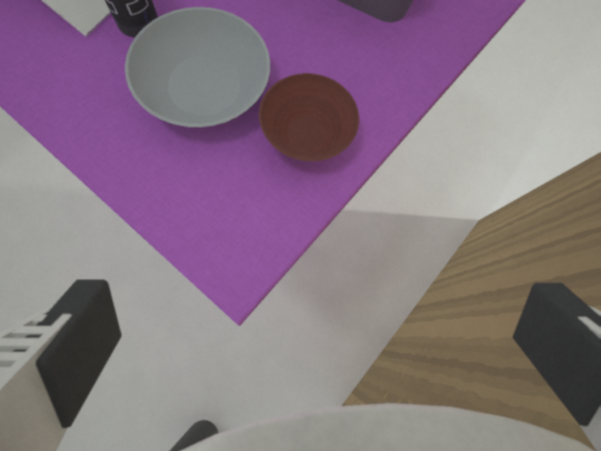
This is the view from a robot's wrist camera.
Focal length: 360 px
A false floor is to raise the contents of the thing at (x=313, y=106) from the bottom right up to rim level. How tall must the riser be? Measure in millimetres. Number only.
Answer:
31
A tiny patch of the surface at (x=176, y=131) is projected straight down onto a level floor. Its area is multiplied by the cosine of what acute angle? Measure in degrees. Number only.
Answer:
0
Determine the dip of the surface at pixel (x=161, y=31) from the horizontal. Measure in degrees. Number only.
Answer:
57
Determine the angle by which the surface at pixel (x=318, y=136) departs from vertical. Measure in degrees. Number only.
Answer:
90
